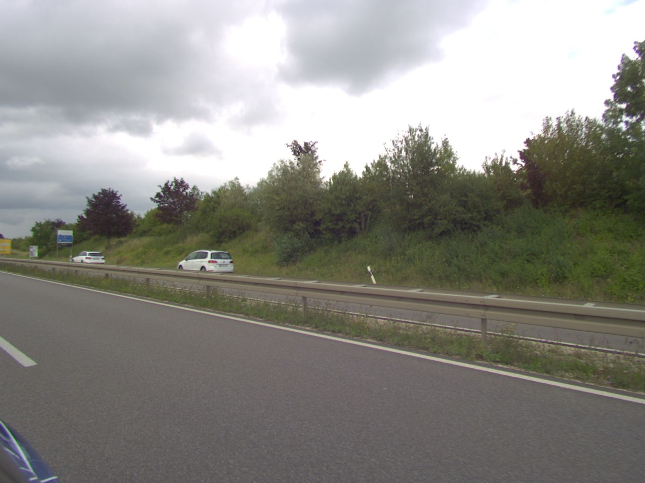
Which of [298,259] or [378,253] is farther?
[298,259]

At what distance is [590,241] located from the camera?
18.9 metres

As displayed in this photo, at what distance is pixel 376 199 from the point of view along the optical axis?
1085 inches

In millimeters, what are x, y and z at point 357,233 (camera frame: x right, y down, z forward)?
(2647, -539, 30568)

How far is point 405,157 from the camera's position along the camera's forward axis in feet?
92.2

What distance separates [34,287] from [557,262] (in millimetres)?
21599

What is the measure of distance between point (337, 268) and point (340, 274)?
4.14 feet

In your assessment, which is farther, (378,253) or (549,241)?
(378,253)

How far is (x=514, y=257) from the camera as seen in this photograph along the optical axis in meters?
20.0

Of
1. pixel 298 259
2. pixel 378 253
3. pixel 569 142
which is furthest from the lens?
pixel 298 259

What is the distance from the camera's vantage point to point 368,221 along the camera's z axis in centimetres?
2869

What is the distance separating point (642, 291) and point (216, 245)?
34.1m

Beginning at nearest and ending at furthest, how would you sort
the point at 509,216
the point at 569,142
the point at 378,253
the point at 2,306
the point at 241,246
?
1. the point at 2,306
2. the point at 569,142
3. the point at 509,216
4. the point at 378,253
5. the point at 241,246

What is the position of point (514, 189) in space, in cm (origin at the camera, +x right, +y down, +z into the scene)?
(1168, -304, 2461)

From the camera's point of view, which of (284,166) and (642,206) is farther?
(284,166)

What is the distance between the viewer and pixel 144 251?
52.3m

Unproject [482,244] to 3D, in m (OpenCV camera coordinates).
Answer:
(8.49, 0.14, 21.68)

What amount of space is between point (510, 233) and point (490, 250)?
1981mm

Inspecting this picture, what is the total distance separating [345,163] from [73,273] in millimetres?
20163

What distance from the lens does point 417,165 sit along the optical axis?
25146 millimetres

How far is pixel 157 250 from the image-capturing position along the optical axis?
50.9 meters

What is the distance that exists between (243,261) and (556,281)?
15.6 meters

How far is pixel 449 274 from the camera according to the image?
824 inches
